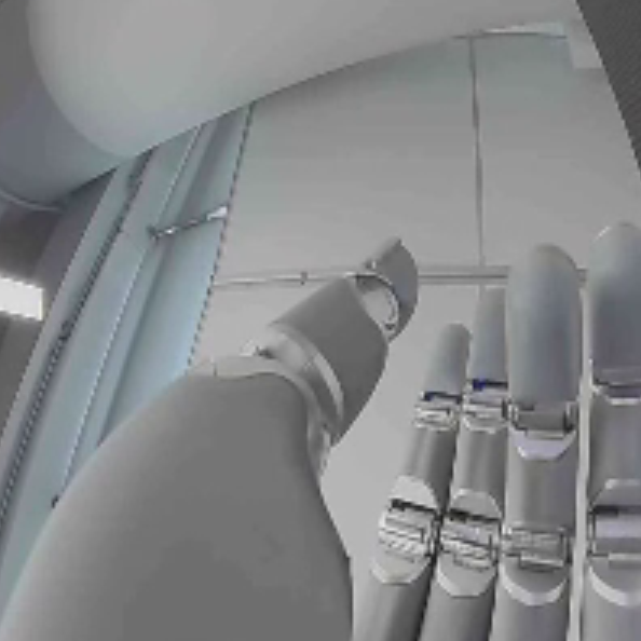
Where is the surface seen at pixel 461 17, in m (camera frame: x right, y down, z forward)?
(0.429, -0.779, 1.270)

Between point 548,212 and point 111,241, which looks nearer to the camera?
point 548,212

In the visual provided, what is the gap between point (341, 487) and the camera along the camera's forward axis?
93.9 centimetres

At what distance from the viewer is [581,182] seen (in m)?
1.145

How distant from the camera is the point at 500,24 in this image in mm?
1251

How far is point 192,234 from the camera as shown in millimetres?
2260

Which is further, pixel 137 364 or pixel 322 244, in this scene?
pixel 137 364

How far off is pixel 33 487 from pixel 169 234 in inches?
51.44

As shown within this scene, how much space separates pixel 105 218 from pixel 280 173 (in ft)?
3.356

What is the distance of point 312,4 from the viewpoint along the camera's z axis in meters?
1.308

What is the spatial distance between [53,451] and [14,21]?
1.307 m

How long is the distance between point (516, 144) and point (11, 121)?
1.841m

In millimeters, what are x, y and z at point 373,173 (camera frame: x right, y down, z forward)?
(170, -386, 1422)

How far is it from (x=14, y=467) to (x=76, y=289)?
0.708m

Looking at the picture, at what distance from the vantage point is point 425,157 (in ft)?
4.536

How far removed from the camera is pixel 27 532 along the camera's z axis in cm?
128.2

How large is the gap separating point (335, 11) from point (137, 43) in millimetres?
664

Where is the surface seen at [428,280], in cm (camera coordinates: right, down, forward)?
(28.0, -8.9, 113.6)

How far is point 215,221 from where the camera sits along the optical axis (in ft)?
7.220

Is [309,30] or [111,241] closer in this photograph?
[309,30]

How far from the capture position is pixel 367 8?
1.302 metres
